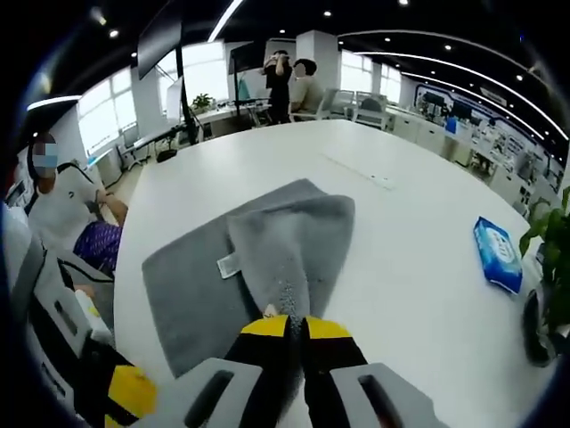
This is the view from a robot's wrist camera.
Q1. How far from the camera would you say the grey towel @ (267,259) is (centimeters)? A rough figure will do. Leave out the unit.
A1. 21

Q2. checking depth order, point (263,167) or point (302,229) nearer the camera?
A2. point (302,229)

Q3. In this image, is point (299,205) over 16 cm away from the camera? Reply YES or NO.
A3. YES

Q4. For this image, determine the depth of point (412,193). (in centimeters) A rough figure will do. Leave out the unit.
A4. 38

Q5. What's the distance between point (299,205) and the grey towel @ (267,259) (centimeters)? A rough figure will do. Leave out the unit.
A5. 11

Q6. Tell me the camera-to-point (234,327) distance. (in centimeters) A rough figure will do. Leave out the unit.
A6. 17

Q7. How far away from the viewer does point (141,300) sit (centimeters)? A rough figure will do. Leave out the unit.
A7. 18

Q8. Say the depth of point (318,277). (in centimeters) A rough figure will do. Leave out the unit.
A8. 21

